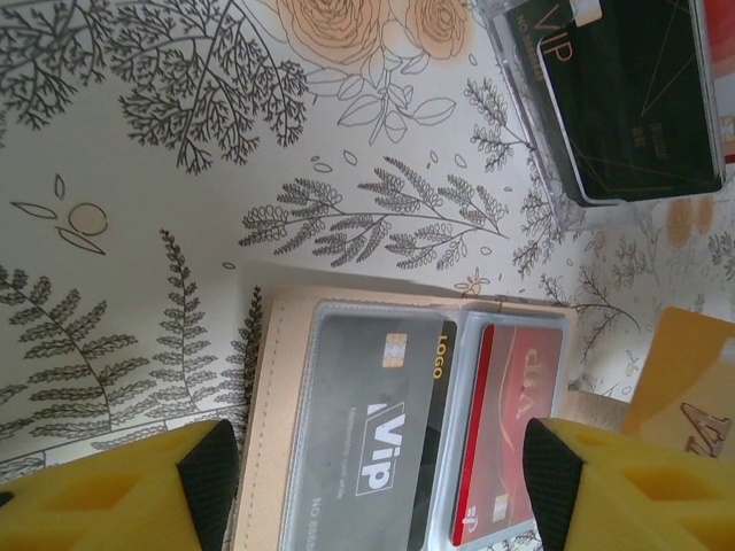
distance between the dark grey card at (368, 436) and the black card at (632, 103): 15 cm
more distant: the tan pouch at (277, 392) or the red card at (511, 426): the red card
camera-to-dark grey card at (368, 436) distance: 14 cm
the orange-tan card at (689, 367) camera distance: 18 cm
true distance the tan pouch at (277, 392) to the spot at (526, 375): 11 cm
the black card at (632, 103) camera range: 16 cm
